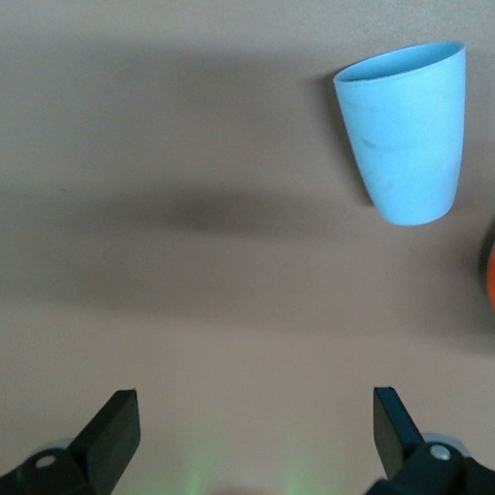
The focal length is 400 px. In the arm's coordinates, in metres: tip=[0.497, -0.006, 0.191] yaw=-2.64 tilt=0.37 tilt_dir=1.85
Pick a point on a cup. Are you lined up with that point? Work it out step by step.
Cup: pixel (400, 97)
Where the gripper would land: (286, 216)
Gap right in the picture: about 0.068 m
Gap up in the picture: about 0.101 m
Picture right, in the arm's axes = (cos(yaw), sin(yaw)) = (cos(-2.64), sin(-2.64)) = (-0.877, -0.481)
Picture up, in the arm's axes = (-sin(yaw), cos(yaw)) = (0.481, -0.877)
Move = gap right * picture right + gap up * picture up = 0.068 * (-0.877, -0.481) + 0.101 * (0.481, -0.877) = (-0.011, -0.121) m
Target = tip + move = (0.497, -0.006) + (-0.011, -0.121) = (0.486, -0.127) m
Length of the move = sqrt((-0.011)^2 + (-0.121)^2) = 0.121 m
Lined up (within 0.02 m)? 0.121 >= 0.02, so no
